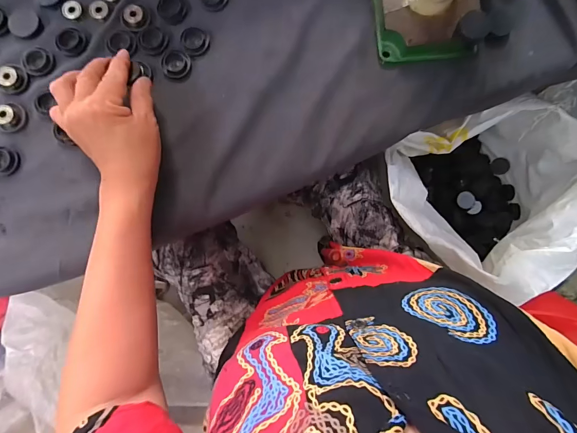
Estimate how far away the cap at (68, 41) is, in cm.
38.6
